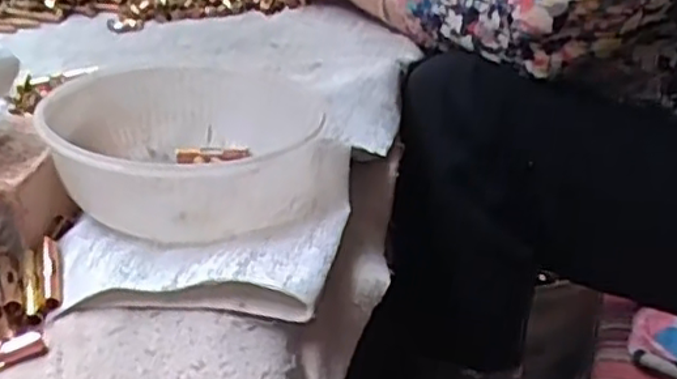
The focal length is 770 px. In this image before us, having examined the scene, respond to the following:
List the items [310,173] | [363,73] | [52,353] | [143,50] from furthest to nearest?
1. [143,50]
2. [363,73]
3. [310,173]
4. [52,353]

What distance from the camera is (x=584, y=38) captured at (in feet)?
2.047

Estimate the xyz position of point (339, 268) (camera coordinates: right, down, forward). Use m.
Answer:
(0.000, 0.041, 0.400)

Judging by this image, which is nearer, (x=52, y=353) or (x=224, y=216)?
(x=52, y=353)

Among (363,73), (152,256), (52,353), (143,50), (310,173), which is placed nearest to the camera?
(52,353)

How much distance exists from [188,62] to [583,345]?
551 mm

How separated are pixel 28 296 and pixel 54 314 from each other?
18 mm

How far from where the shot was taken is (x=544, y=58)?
63.8 centimetres

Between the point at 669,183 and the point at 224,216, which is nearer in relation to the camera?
the point at 224,216

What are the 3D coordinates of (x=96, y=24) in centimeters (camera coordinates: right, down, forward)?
(-26.1, -17.8, 82.2)

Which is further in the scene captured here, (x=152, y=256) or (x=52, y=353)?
(x=152, y=256)

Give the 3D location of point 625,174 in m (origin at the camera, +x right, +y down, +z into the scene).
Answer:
(0.251, -0.013, 0.694)

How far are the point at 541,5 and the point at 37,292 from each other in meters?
0.439

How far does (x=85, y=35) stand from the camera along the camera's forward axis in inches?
31.58

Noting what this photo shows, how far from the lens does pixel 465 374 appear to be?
0.728 m

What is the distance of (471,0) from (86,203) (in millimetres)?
398

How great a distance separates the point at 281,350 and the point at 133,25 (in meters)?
0.553

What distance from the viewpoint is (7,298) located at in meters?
0.378

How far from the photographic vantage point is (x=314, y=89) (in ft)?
1.993

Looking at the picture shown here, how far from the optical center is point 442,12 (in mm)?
680

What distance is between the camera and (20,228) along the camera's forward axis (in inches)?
15.93

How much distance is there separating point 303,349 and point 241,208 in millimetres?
81

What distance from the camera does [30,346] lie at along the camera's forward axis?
358mm
